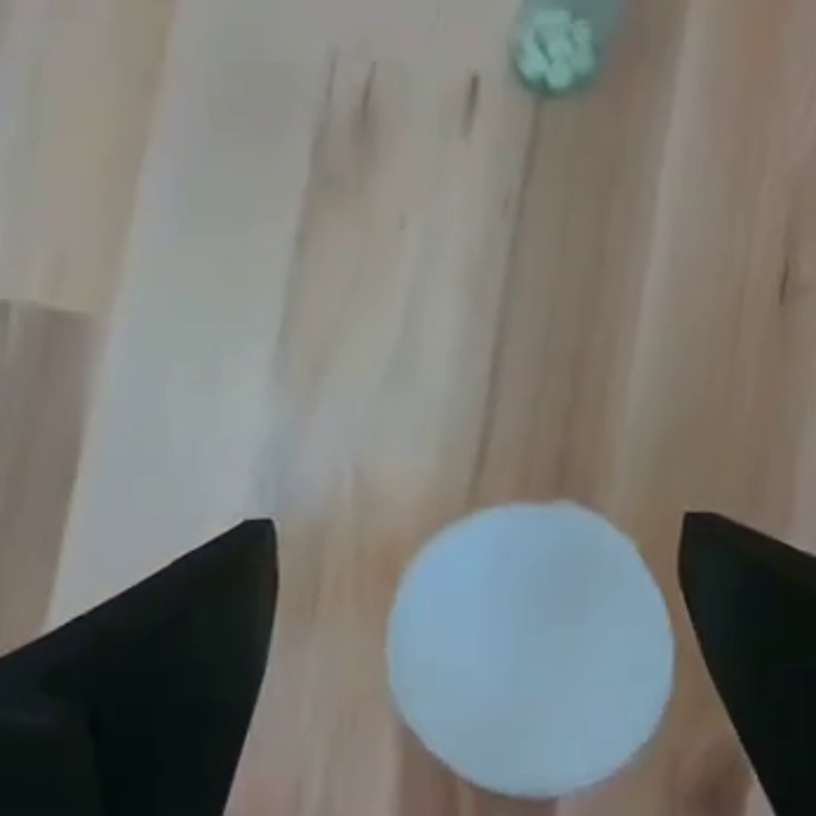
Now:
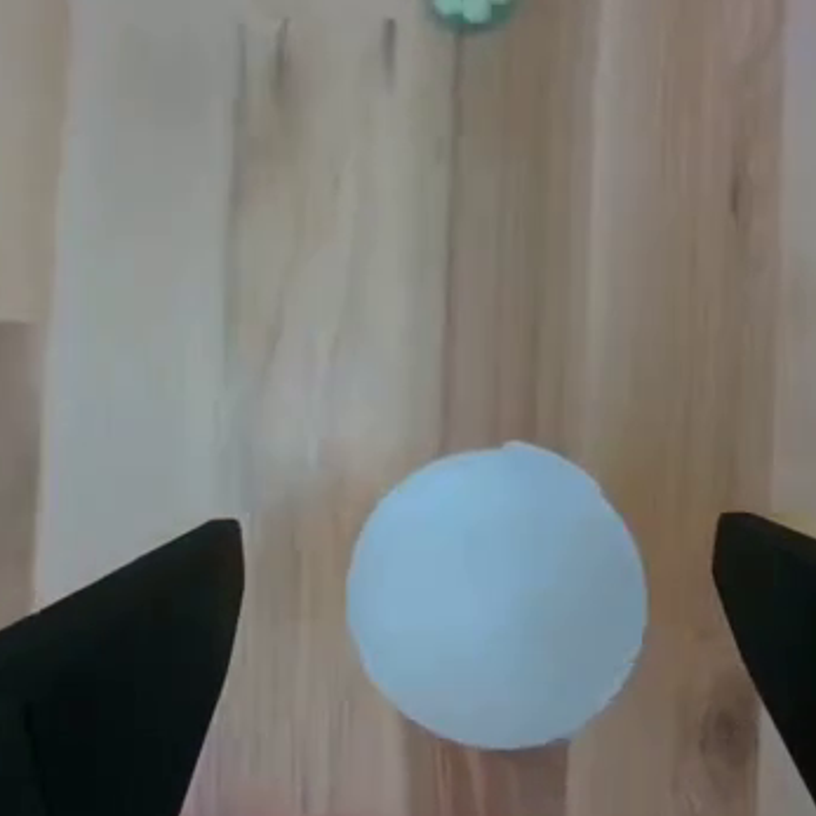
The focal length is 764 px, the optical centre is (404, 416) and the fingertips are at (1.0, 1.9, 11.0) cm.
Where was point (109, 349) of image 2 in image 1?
[163, 353]
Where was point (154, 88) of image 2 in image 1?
[240, 109]
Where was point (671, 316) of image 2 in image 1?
[709, 391]
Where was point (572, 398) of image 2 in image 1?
[607, 457]
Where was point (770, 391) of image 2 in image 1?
[795, 475]
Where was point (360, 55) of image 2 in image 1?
[442, 105]
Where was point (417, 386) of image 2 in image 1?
[457, 430]
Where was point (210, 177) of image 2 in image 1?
[282, 204]
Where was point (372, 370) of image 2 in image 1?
[415, 409]
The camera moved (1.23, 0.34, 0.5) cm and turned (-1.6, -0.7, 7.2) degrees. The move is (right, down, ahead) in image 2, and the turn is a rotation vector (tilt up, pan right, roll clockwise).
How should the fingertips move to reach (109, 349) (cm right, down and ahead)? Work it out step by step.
In image 1: (163, 353)
Lens distortion: small
With the camera's turn undone = (163, 353) rotated by (1.6, 0.7, -7.2) degrees = (165, 362)
Shift in x = 165 - 109 = 56 px
Pixels from centre = 165 - 404 = -239 px
Depth = (focal length × move right - pixels from centre × move ahead) / shift = (764 × 1.23 - (-239) × 0.5) / 56 = (939.72 - (-119.5)) / 56 = 1059.22 / 56 = 18.9 cm
Right of the camera = (x - centre x) × depth / focal length = (109 - 404) × 18.9 / 764 = -7.3 cm
Down from the camera = (y - centre y) × depth / focal length = (349 - 416) × 18.9 / 764 = -1.7 cm
From the fingertips = (right, down, depth) - fingertips = (-7.3, -1.7, 18.9) - (1.0, 1.9, 11.0) = (-8.3, -3.6, 7.9) cm
Between the fingers? no
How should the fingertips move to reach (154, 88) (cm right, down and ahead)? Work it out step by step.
In image 1: (240, 109)
Lens distortion: small
With the camera's turn undone = (240, 109) rotated by (1.6, 0.7, -7.2) degrees = (209, 108)
Shift in x = 209 - 154 = 55 px
Pixels from centre = 209 - 404 = -195 px
Depth = (focal length × move right - pixels from centre × move ahead) / shift = (764 × 1.23 - (-195) × 0.5) / 55 = (939.72 - (-97.5)) / 55 = 1037.22 / 55 = 18.9 cm
Right of the camera = (x - centre x) × depth / focal length = (154 - 404) × 18.9 / 764 = -6.2 cm
Down from the camera = (y - centre y) × depth / focal length = (88 - 416) × 18.9 / 764 = -8.1 cm
From the fingertips = (right, down, depth) - fingertips = (-6.2, -8.1, 18.9) - (1.0, 1.9, 11.0) = (-7.2, -10.0, 7.9) cm
Between the fingers? no
